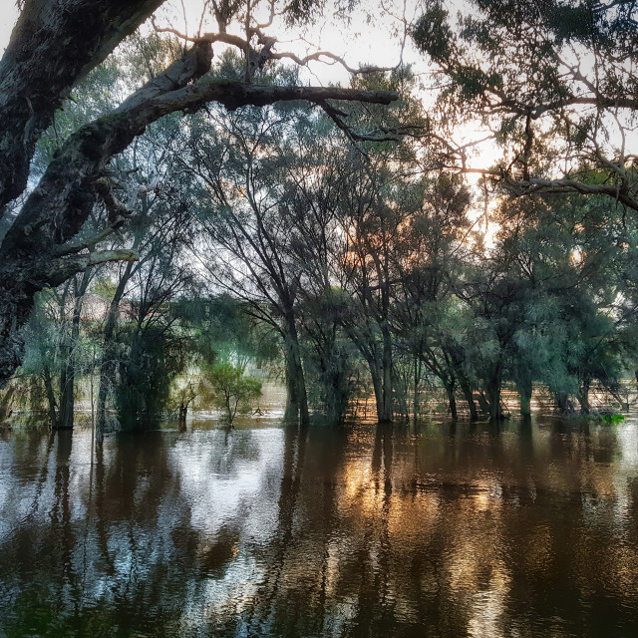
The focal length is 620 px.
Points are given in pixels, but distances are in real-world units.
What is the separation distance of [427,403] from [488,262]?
20.7 feet

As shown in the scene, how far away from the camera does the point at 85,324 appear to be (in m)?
19.0

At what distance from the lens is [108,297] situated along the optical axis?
22.4 metres

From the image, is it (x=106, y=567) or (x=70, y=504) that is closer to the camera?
(x=106, y=567)

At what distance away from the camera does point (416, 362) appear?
25.1m

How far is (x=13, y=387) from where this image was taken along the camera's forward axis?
21578 mm

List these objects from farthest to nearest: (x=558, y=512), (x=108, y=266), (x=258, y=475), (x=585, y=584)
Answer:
(x=108, y=266), (x=258, y=475), (x=558, y=512), (x=585, y=584)

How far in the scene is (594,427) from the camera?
21.7 m

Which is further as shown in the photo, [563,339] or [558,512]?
[563,339]

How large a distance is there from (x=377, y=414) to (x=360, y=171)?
9422 mm

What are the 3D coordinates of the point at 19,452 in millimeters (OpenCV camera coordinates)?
(-7537, 3348, 15617)

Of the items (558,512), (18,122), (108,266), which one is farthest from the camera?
(108,266)

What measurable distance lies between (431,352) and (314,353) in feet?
15.4

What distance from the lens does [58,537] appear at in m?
7.46

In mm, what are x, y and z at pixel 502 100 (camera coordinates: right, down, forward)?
(2852, -3393, 9625)

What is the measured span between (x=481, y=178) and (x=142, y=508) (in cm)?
750

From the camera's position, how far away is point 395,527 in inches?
312

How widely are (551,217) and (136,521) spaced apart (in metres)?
11.3

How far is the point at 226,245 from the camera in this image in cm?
2341

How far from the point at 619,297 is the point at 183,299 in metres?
18.1

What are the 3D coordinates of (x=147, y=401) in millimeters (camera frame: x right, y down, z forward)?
(-6021, 2880, 21734)

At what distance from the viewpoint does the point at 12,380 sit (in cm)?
2133

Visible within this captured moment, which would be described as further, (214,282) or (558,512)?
(214,282)
